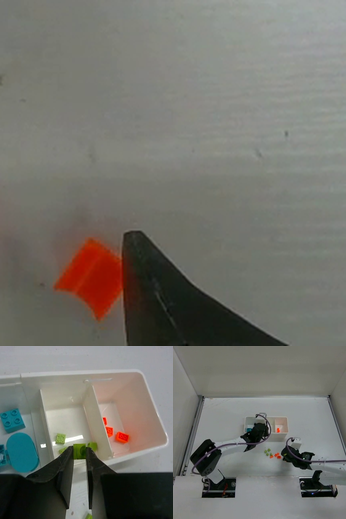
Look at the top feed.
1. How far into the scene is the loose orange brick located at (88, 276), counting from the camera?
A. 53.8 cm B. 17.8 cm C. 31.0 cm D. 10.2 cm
B. 17.8 cm
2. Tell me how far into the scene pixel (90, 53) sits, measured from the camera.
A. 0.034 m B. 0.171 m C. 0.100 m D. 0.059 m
B. 0.171 m
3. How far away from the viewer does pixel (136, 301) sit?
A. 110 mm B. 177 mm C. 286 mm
A. 110 mm
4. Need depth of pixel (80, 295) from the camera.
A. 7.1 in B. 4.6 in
A. 7.1 in
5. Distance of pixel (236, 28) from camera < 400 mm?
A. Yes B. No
A. Yes
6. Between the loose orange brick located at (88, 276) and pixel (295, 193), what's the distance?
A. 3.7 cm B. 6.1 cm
B. 6.1 cm
